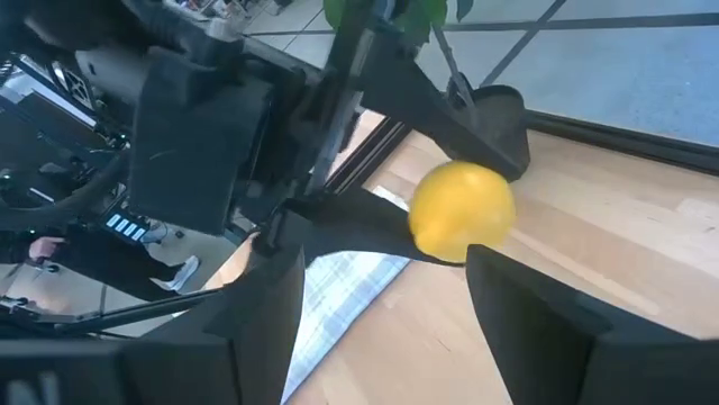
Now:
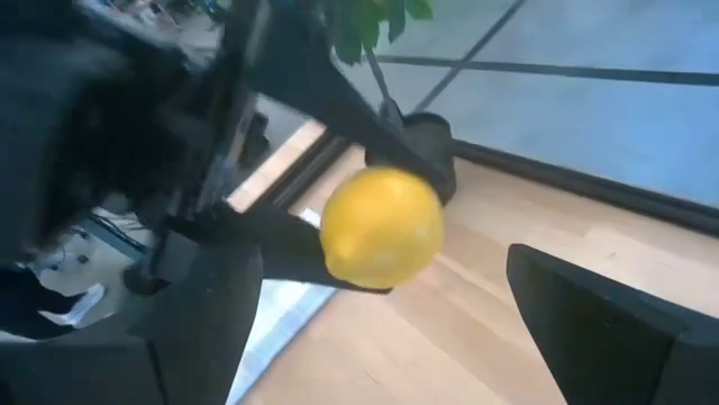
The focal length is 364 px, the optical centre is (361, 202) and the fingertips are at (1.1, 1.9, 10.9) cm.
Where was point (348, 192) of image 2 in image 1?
[432, 184]
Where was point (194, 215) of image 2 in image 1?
[305, 197]
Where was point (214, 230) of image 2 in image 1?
[319, 209]
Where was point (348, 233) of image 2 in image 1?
[435, 218]
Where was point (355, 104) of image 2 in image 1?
[436, 105]
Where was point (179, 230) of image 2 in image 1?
[294, 209]
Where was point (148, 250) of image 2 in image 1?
[272, 224]
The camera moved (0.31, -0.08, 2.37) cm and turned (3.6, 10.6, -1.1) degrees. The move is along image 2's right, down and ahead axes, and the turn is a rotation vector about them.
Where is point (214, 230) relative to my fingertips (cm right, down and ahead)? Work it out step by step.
Match in image 1: (319, 209)
Lens distortion: small, but the shift is too small to rely on once the turn is undone
Estimated depth ≈ 14.7 cm
Right of the camera = (x - centre x) · depth / focal length = (214 - 361) · 14.7 / 364 = -5.9 cm
Down from the camera = (y - centre y) · depth / focal length = (230 - 202) · 14.7 / 364 = 1.1 cm
From the fingertips = (right, down, depth) - fingertips = (-5.9, 1.1, 14.7) - (1.1, 1.9, 10.9) = (-7.0, -0.8, 3.8) cm
Would the fingertips close on that exact spot? no
